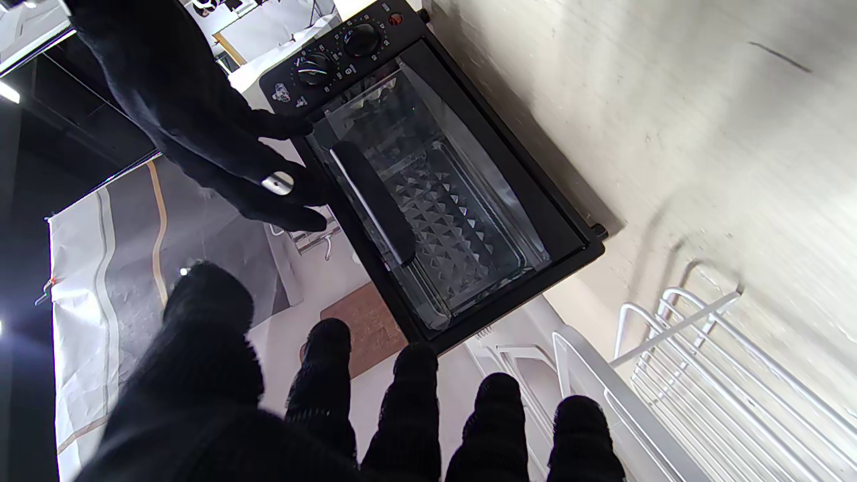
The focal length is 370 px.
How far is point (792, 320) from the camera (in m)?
0.201
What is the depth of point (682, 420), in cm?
38.3
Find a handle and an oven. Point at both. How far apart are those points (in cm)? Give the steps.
Handle: at (373, 195), depth ≈ 31.3 cm
Oven: at (465, 229), depth ≈ 32.5 cm
Difference in the image plane ≈ 8.6 cm
Depth difference = 32.5 - 31.3 = 1.2 cm
Straight-line distance = √(difference in the image plane² + depth difference²) = √(8.6² + 1.2²) = 8.7 cm
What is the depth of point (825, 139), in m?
0.137
